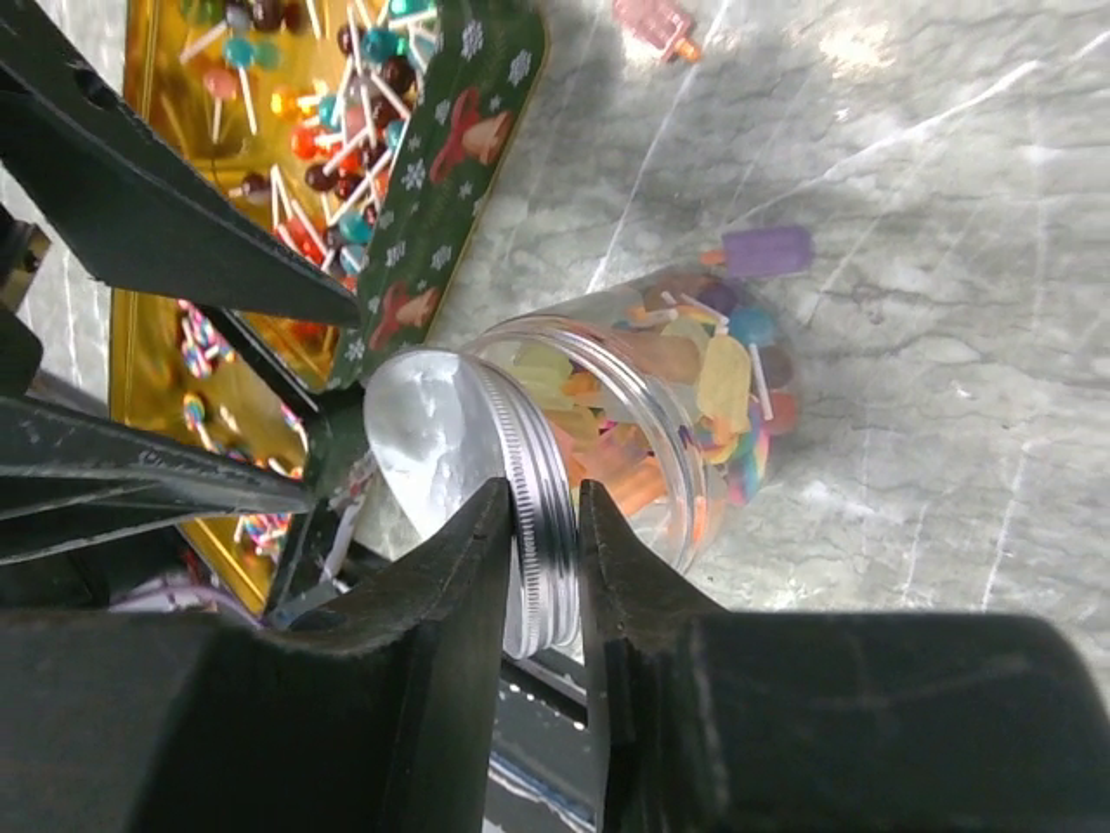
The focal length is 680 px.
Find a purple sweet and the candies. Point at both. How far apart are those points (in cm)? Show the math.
Purple sweet: at (762, 249), depth ≈ 22.2 cm
Candies: at (725, 382), depth ≈ 19.2 cm
Difference in the image plane ≈ 4.9 cm
Depth difference = 22.2 - 19.2 = 3.0 cm
Total distance = √(difference in the image plane² + depth difference²) = √(4.9² + 3.0²) = 5.7 cm
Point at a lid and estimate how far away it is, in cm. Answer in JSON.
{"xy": [430, 448], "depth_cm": 17.8}
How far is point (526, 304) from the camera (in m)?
0.284
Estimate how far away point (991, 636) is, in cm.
3.5
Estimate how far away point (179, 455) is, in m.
0.149
